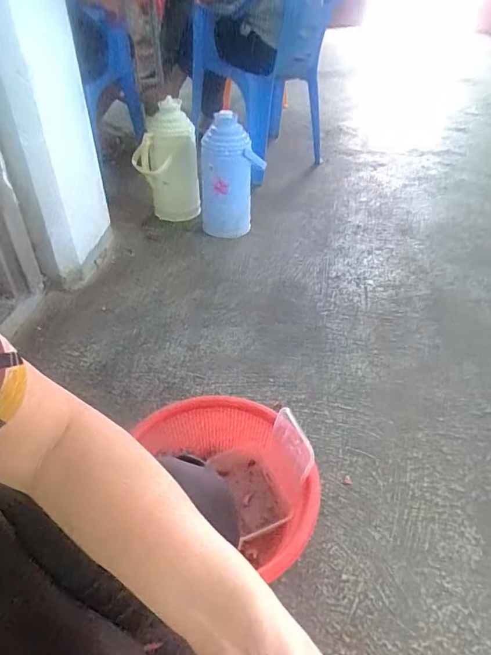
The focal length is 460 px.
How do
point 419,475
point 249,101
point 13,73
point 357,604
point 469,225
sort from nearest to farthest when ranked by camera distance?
point 357,604
point 419,475
point 13,73
point 469,225
point 249,101

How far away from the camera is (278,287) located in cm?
135.2

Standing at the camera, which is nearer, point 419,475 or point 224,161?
point 419,475

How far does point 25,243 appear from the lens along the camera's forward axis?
1.16 metres

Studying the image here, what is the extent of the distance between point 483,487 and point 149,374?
727 millimetres

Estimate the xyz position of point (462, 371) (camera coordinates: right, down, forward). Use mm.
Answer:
(515, 106, 1097)

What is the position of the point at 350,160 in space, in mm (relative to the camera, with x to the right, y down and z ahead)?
(455, -720, 1992)

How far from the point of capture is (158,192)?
172.6 cm

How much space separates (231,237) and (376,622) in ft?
3.86

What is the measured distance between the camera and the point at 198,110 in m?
2.18

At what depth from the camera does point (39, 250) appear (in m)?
1.23

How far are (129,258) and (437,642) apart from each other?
123.1 centimetres

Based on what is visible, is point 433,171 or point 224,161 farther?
point 433,171

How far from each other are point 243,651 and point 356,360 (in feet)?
2.99

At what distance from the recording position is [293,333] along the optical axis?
119.5 centimetres

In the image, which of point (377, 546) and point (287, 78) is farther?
point (287, 78)

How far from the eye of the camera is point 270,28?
1.60 m

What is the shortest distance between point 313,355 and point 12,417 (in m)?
0.88

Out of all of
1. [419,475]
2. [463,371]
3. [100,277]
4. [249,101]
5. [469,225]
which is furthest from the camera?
[249,101]

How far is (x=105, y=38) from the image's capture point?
5.589 ft

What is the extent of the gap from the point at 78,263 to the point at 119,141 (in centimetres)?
114.9

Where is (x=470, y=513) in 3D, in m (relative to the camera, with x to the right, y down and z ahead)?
(0.407, 0.335, 0.835)

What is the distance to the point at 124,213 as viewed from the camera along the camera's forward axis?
5.346 ft
